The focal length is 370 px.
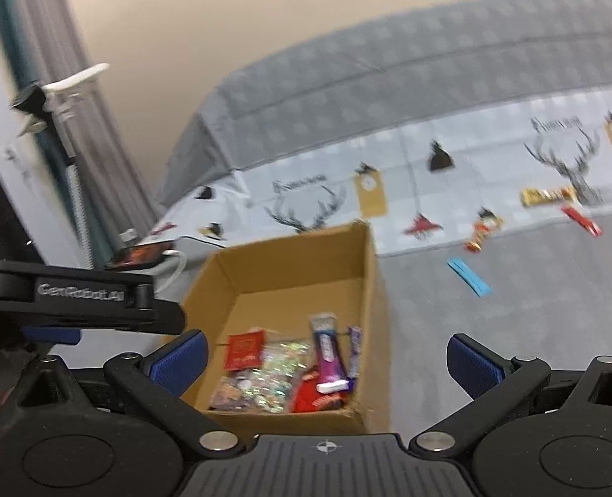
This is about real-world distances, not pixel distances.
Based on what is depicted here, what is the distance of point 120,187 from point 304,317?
0.862 meters

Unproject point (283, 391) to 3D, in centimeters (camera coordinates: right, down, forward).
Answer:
(-3.0, 18.2, 44.6)

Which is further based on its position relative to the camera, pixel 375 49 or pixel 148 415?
pixel 375 49

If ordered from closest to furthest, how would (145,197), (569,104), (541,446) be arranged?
(541,446)
(569,104)
(145,197)

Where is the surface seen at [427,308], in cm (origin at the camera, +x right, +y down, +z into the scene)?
(18.3, 9.2, 53.4)

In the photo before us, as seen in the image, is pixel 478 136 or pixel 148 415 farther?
pixel 478 136

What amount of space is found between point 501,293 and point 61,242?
1318 millimetres

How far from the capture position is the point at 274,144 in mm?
846

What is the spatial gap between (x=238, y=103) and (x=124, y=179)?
1.790 ft

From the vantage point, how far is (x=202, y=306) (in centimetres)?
57.6

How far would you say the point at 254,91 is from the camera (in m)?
0.824

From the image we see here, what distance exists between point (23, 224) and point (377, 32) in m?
1.229

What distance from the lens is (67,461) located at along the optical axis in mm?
45

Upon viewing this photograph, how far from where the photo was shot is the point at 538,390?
7.2 centimetres

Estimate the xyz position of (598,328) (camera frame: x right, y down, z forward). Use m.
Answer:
(0.380, 0.107, 0.362)

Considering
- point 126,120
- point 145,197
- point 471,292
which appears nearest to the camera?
point 471,292

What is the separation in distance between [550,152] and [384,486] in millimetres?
816

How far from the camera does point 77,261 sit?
1.155 m

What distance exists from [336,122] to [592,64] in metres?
0.637

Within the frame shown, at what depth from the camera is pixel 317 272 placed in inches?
24.70

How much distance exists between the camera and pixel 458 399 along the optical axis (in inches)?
14.92

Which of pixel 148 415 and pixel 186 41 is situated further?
pixel 186 41

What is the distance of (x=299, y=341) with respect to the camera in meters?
0.528
